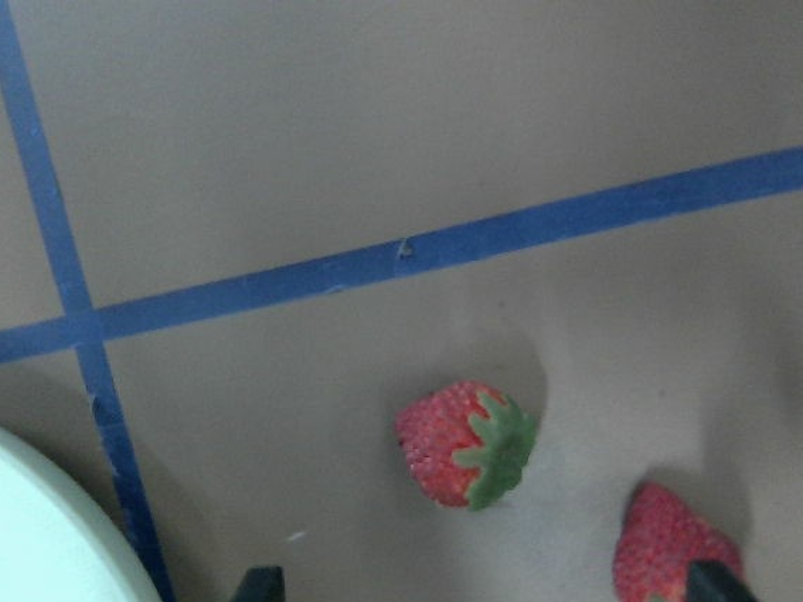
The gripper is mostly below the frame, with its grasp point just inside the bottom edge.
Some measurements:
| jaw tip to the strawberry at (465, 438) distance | 3cm |
